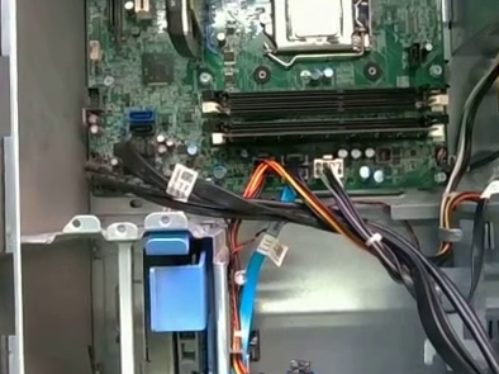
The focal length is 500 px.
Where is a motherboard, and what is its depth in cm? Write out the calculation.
Position in the image: (265, 20)
Edge pixels: (88, 41), (442, 41)
Span in pixels = 442 - 88 = 354 px
Real span ≈ 24.2 cm
Depth = focal length × real span / span in pixels = 500 × 24.2 / 354 = 34.2 cm
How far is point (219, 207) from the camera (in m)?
0.28
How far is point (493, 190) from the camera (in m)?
0.27
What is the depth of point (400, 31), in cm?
34.1
